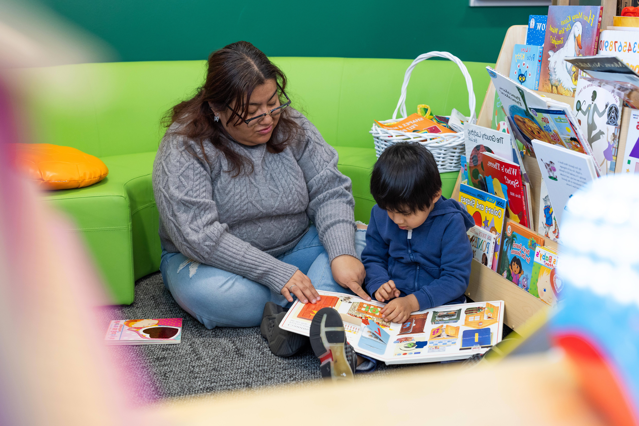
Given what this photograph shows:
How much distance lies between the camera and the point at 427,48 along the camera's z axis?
318 centimetres

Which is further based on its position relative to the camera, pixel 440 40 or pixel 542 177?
pixel 440 40

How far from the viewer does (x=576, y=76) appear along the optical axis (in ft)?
4.13

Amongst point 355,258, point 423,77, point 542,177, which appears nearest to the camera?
point 542,177

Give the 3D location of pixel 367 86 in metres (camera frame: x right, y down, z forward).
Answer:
(0.24, -0.63, 2.43)

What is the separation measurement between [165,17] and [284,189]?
1.58 meters

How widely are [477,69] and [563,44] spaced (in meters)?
1.00

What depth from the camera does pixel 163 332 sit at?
5.10ft

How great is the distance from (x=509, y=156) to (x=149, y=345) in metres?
1.21

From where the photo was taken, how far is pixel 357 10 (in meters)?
2.97

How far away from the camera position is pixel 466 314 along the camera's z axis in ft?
4.43

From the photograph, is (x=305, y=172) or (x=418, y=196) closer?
(x=418, y=196)

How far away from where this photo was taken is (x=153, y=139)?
2.34m

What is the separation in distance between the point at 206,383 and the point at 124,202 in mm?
701

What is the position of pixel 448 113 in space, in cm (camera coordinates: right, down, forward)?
(61, -47, 231)

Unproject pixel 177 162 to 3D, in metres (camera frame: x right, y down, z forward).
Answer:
(-0.42, -0.15, 1.46)

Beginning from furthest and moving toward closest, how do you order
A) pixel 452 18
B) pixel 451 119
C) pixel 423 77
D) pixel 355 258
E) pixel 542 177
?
pixel 452 18, pixel 423 77, pixel 451 119, pixel 355 258, pixel 542 177

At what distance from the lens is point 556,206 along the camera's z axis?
1.08m

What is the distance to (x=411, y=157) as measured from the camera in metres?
1.31

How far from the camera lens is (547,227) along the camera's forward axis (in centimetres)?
131

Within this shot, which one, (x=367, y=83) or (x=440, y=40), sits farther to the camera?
(x=440, y=40)

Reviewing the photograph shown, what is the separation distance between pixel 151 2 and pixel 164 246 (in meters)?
1.52

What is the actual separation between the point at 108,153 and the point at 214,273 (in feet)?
3.49
